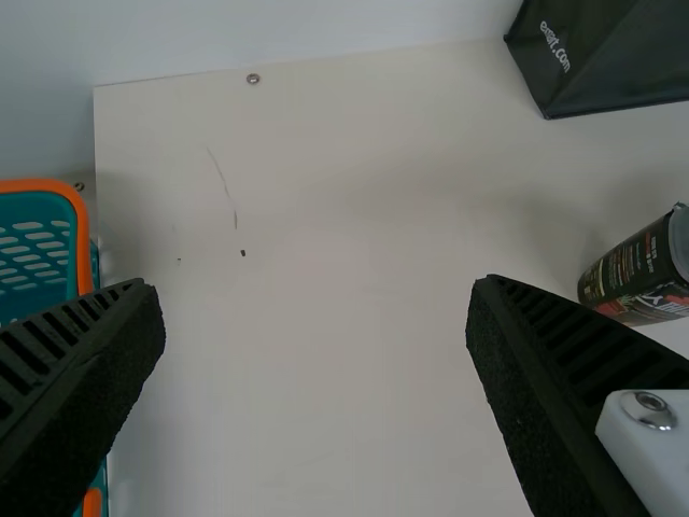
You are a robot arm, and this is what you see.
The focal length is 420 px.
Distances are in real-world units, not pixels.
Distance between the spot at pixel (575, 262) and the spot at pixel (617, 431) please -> 39.5 centimetres
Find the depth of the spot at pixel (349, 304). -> 38.1 centimetres
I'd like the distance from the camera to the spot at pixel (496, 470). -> 33.8 centimetres
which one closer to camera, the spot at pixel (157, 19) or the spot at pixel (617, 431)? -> the spot at pixel (617, 431)
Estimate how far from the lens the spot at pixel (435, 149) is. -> 44.9 centimetres
